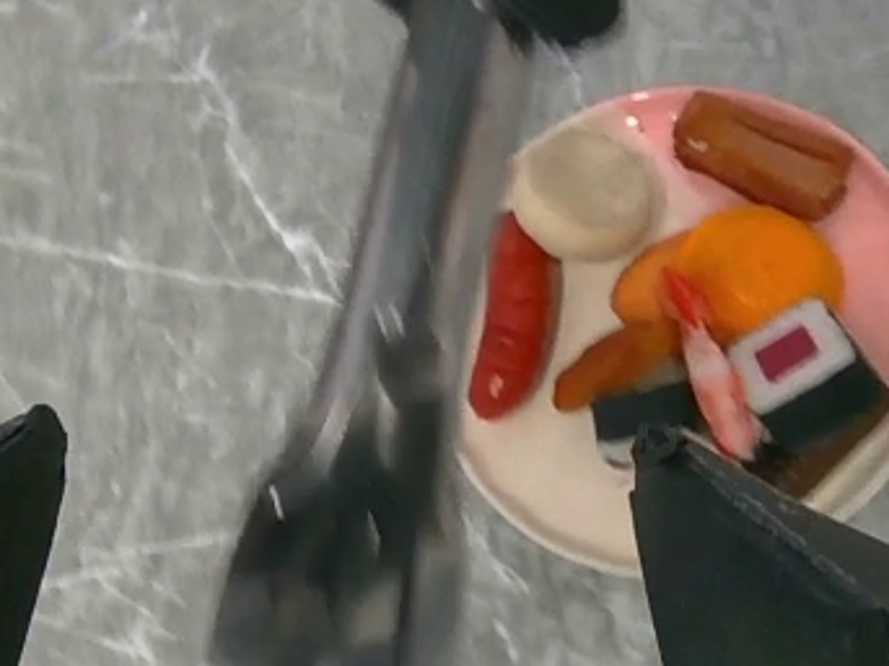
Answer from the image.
Estimate the left/right move needed to align the gripper with the food near column 784, row 164. Reply in plain English.
The left-right offset of the food near column 784, row 164 with respect to the end effector is 0.163 m right.
What advance is still needed to bring the fingertips level with the pink plate near column 535, row 462? Reply in plain English.
Moving straight along its axis, the tool tip reaches the level of the pink plate near column 535, row 462 after 0.152 m.
Along the direction of approach, how far does the orange round near column 755, row 260 lie ahead of the tips? Reply in plain English.
The forward offset of the orange round near column 755, row 260 from the gripper's fingertips along the gripper's axis is 0.182 m.
Along the gripper's pointing direction, would the food near column 784, row 164 lie beyond a 0.6 m advance? (yes/no)
no
Should the jaws be shifted right to match up with the orange round near column 755, row 260? (yes/no)
yes
